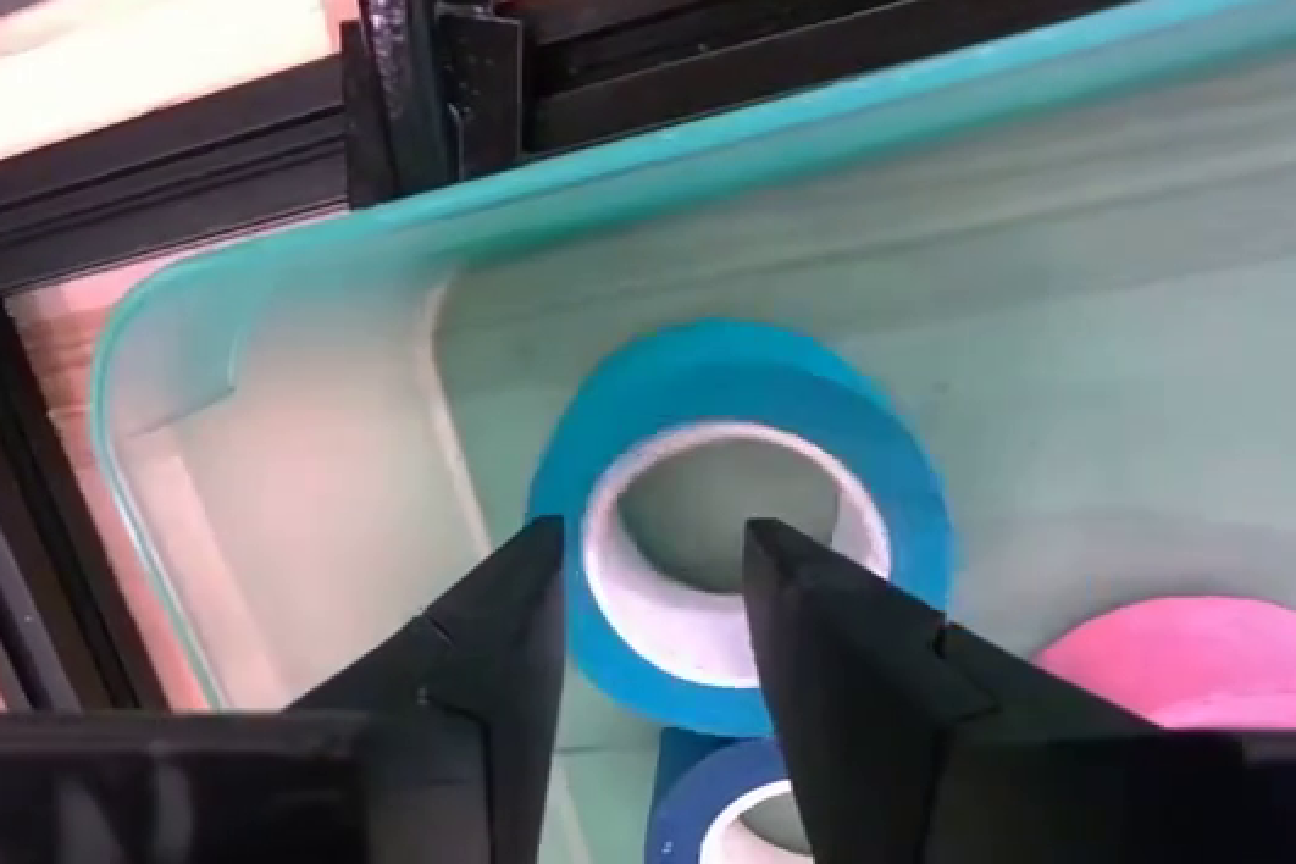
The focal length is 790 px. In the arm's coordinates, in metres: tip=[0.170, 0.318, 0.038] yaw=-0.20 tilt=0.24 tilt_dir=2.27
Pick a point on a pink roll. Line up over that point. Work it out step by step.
Pink roll: pixel (1189, 682)
Where the gripper would land: (676, 503)
Gap right in the picture ~ 0.075 m
Gap up in the picture ~ -0.016 m
Picture right, in the arm's axes = (cos(yaw), sin(yaw)) = (cos(-0.20), sin(-0.20)) = (0.980, -0.199)
Picture up, in the arm's axes = (-sin(yaw), cos(yaw)) = (0.199, 0.980)
Move = gap right * picture right + gap up * picture up = 0.075 * (0.980, -0.199) + (-0.016) * (0.199, 0.980) = (0.070, -0.031) m
Target = tip + move = (0.170, 0.318) + (0.070, -0.031) = (0.240, 0.287) m
Distance to move = sqrt(0.070**2 + (-0.031)**2) = 0.077 m
Already lined up (within 0.02 m)? 0.077 >= 0.02, so no
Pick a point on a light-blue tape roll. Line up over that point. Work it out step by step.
Light-blue tape roll: pixel (870, 474)
Where the gripper would land: (676, 503)
Gap right in the picture ~ 0.028 m
Gap up in the picture ~ 0.014 m
Picture right, in the arm's axes = (cos(yaw), sin(yaw)) = (cos(-0.20), sin(-0.20)) = (0.980, -0.199)
Picture up, in the arm's axes = (-sin(yaw), cos(yaw)) = (0.199, 0.980)
Move = gap right * picture right + gap up * picture up = 0.028 * (0.980, -0.199) + 0.014 * (0.199, 0.980) = (0.030, 0.008) m
Target = tip + move = (0.170, 0.318) + (0.030, 0.008) = (0.200, 0.326) m
Distance to move = sqrt(0.030**2 + 0.008**2) = 0.031 m
Already lined up (within 0.02 m)? 0.031 >= 0.02, so no
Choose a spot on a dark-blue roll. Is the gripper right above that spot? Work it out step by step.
Dark-blue roll: pixel (713, 813)
Where the gripper would land: (676, 503)
Gap right in the picture ~ 0.009 m
Gap up in the picture ~ -0.047 m
Picture right, in the arm's axes = (cos(yaw), sin(yaw)) = (cos(-0.20), sin(-0.20)) = (0.980, -0.199)
Picture up, in the arm's axes = (-sin(yaw), cos(yaw)) = (0.199, 0.980)
Move = gap right * picture right + gap up * picture up = 0.009 * (0.980, -0.199) + (-0.047) * (0.199, 0.980) = (-0.001, -0.048) m
Target = tip + move = (0.170, 0.318) + (-0.001, -0.048) = (0.169, 0.270) m
Distance to move = sqrt((-0.001)**2 + (-0.048)**2) = 0.048 m
Lined up (within 0.02 m)? 0.048 >= 0.02, so no
